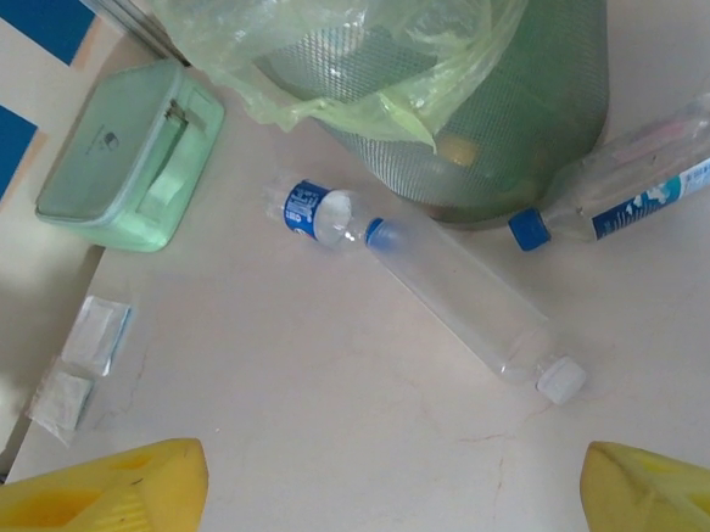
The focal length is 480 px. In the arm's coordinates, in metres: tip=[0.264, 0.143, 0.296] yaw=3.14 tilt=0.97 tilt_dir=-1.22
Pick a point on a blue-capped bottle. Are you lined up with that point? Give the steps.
Blue-capped bottle: pixel (648, 169)
Going straight down, the gripper lands at: (579, 490)
Error right in the picture ≈ 0.082 m
Error up in the picture ≈ 0.204 m
Picture right, in the arm's axes = (cos(yaw), sin(yaw)) = (cos(3.14), sin(3.14)) = (-1.000, 0.002)
Picture up, in the arm's axes = (-sin(yaw), cos(yaw)) = (-0.002, -1.000)
Move = error right * picture right + error up * picture up = 0.082 * (-1.000, 0.002) + 0.204 * (-0.002, -1.000) = (-0.082, -0.204) m
New position = tip + move = (0.264, 0.143) + (-0.082, -0.204) = (0.182, -0.061) m
Distance to move = sqrt((-0.082)^2 + (-0.204)^2) = 0.220 m
Lined up (within 0.02 m)? 0.220 >= 0.02, so no
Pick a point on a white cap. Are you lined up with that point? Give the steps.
White cap: pixel (564, 378)
Going straight down, the gripper lands at: (579, 490)
Error right in the picture ≈ 0.005 m, ignoring height (the point only appears left of the landing spot because of the viewpoint)
Error up in the picture ≈ 0.069 m
Picture right, in the arm's axes = (cos(yaw), sin(yaw)) = (cos(3.14), sin(3.14)) = (-1.000, 0.002)
Picture up, in the arm's axes = (-sin(yaw), cos(yaw)) = (-0.002, -1.000)
Move = error right * picture right + error up * picture up = 0.005 * (-1.000, 0.002) + 0.069 * (-0.002, -1.000) = (-0.005, -0.069) m
New position = tip + move = (0.264, 0.143) + (-0.005, -0.069) = (0.259, 0.074) m
Distance to move = sqrt((-0.005)^2 + (-0.069)^2) = 0.069 m
Lined up (within 0.02 m)? 0.069 >= 0.02, so no
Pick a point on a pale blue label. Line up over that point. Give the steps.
Pale blue label: pixel (704, 173)
Going straight down, the gripper lands at: (579, 490)
Error right in the picture ≈ 0.116 m
Error up in the picture ≈ 0.200 m
Picture right, in the arm's axes = (cos(yaw), sin(yaw)) = (cos(3.14), sin(3.14)) = (-1.000, 0.002)
Picture up, in the arm's axes = (-sin(yaw), cos(yaw)) = (-0.002, -1.000)
Move = error right * picture right + error up * picture up = 0.116 * (-1.000, 0.002) + 0.200 * (-0.002, -1.000) = (-0.116, -0.200) m
New position = tip + move = (0.264, 0.143) + (-0.116, -0.200) = (0.148, -0.057) m
Distance to move = sqrt((-0.116)^2 + (-0.200)^2) = 0.231 m
Lined up before the move (within 0.02 m)? 0.231 >= 0.02, so no
